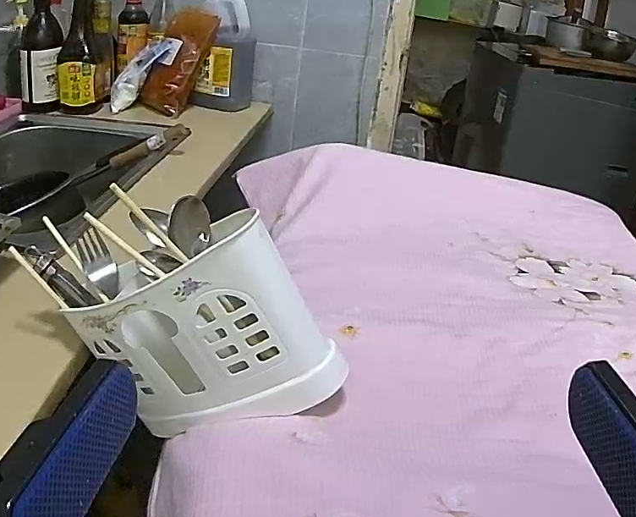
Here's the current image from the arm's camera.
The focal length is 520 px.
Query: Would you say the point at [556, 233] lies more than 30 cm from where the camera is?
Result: Yes
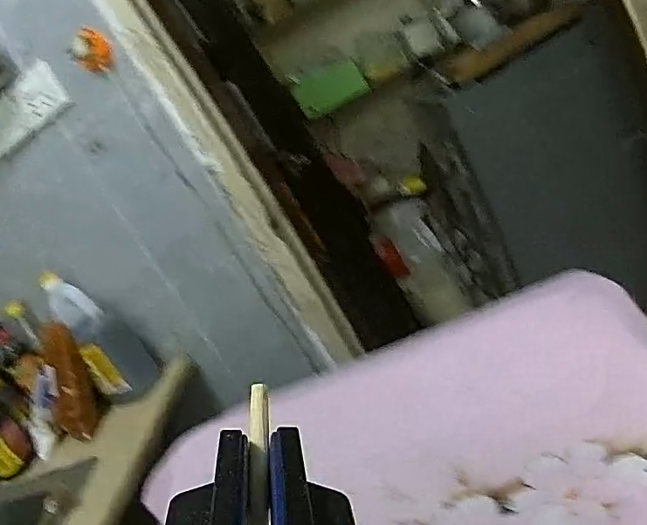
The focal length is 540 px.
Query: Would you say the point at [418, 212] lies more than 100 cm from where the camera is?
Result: Yes
